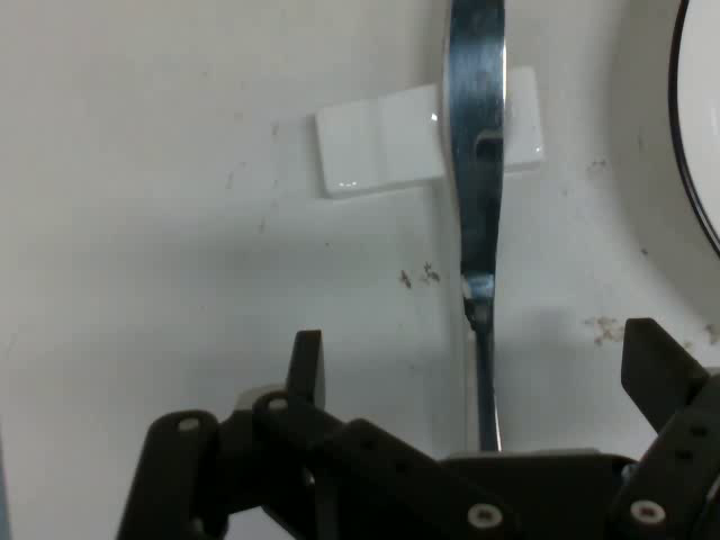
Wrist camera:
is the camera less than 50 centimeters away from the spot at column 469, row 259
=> Yes.
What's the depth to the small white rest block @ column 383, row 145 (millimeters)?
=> 219 millimeters.
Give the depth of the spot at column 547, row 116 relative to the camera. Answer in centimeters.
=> 22 centimeters.
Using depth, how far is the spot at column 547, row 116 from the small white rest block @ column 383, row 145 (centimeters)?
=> 5 centimeters.
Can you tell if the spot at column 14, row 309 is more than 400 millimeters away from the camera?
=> No.
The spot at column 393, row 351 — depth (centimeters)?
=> 23 centimeters.
